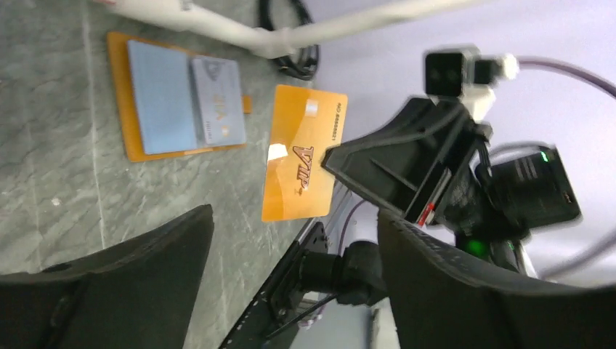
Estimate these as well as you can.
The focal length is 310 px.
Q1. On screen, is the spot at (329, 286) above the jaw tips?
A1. No.

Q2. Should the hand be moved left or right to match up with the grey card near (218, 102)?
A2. Aligning the TCP with the grey card near (218, 102) requires a shift to the left.

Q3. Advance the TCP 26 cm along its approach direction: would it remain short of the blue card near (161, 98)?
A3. No.

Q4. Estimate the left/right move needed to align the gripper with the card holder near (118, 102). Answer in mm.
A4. Taken left-right from the claw, the card holder near (118, 102) is located 148 mm left.

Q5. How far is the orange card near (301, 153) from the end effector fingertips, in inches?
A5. From the fingertips, the distance to the orange card near (301, 153) comes to 2.6 in.

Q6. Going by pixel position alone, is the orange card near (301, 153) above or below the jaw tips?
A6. In the 2D image, the orange card near (301, 153) is above the jaw tips.

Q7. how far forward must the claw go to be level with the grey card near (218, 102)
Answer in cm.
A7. Projected onto the approach axis, the distance from the fingertips to the grey card near (218, 102) comes to 19.4 cm.

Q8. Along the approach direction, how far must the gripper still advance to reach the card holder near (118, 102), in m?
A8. Along where the gripper points, the separation between its tips and the card holder near (118, 102) is 0.123 m.

